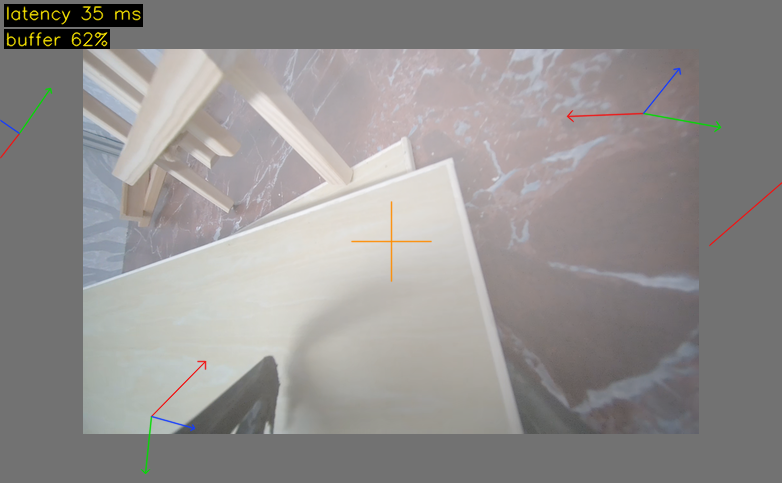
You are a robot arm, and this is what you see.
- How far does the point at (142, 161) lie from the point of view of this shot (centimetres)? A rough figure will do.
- Roughly 15 centimetres.
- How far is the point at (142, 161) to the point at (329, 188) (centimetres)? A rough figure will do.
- 13 centimetres or so.
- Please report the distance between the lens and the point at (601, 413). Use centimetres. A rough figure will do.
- About 8 centimetres from the camera.
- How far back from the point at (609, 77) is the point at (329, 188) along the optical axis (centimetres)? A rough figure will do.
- 7 centimetres more distance.
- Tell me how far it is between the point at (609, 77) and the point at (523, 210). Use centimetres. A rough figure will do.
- Roughly 6 centimetres in a straight line.
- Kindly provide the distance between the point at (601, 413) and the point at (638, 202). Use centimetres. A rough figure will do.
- Looks like 7 centimetres.
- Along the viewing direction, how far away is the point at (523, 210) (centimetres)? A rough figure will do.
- Close to 10 centimetres.
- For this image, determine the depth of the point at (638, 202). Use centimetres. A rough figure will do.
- That's 8 centimetres.
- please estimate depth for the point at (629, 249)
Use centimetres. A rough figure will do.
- Maybe 8 centimetres.
